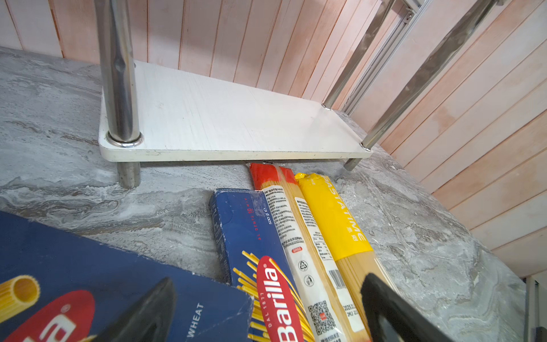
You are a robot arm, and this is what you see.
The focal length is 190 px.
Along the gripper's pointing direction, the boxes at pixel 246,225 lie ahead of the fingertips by 11 centimeters.
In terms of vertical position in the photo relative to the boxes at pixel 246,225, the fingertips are further down.
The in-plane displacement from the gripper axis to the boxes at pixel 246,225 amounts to 2 centimeters to the left and 6 centimeters down.
